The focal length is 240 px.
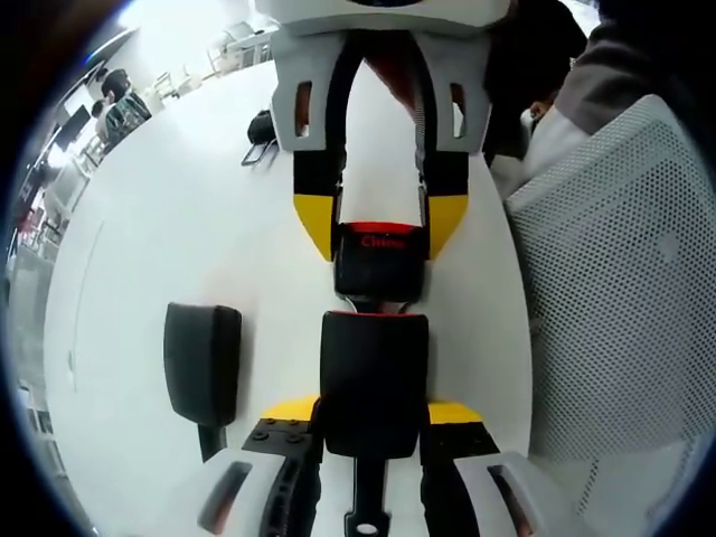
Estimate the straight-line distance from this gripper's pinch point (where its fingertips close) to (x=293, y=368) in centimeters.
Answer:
5.1

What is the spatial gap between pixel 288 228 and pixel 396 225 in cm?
7.9

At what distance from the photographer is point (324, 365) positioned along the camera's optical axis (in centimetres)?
10.5

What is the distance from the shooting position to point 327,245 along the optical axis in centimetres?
13.5

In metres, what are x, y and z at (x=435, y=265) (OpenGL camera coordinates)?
(0.043, 0.013, -0.149)

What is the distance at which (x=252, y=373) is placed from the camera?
0.129 m

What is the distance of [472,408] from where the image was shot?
0.396 feet

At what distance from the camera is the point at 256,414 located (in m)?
0.121

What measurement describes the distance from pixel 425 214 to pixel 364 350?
75 millimetres

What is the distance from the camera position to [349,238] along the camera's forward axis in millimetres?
132

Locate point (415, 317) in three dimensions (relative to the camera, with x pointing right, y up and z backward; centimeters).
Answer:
(2.2, -1.5, -10.8)

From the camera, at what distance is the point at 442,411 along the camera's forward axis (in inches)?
3.37

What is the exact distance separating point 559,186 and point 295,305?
0.203 meters

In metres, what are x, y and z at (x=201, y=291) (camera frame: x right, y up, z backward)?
(-0.125, -0.005, -0.146)

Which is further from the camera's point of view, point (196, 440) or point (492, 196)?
point (492, 196)

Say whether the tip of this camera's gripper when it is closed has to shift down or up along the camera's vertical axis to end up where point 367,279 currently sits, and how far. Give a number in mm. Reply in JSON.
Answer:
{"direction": "up", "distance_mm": 62}

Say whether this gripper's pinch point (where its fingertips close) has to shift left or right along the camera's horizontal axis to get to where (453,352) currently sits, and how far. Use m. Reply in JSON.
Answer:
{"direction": "right", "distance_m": 0.047}

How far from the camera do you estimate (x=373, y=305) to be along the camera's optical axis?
13.4 cm

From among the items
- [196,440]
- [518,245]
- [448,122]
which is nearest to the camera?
[448,122]

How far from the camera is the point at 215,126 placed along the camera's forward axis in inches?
8.57

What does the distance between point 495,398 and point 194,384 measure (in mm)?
184

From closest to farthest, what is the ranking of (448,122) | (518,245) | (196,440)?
1. (448,122)
2. (196,440)
3. (518,245)

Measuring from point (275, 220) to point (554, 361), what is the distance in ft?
0.761

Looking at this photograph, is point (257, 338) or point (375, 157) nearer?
point (257, 338)

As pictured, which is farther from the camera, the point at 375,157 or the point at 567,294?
the point at 375,157

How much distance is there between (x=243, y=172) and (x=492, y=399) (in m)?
0.270

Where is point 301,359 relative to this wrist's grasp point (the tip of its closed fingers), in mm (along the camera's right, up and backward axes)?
(-43, 14, -17)
